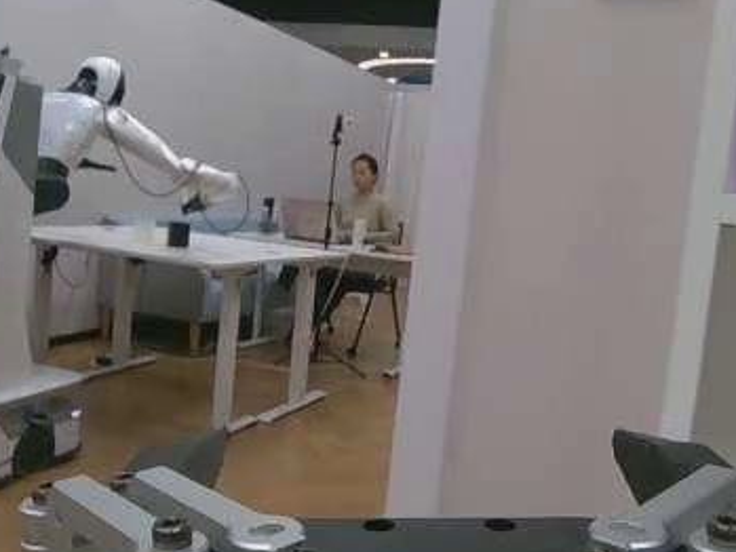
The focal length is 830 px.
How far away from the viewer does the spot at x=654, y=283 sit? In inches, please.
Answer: The camera is 29.0in from the spot at x=654, y=283.
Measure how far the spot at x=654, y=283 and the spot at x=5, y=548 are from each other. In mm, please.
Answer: I'd say 2052mm.
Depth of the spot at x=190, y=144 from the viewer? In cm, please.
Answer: Depth: 522.7cm.
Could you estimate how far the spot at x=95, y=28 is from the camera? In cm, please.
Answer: Looks like 450.2cm.
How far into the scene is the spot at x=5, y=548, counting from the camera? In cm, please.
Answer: Close to 221.9cm.
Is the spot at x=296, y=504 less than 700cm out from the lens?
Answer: Yes
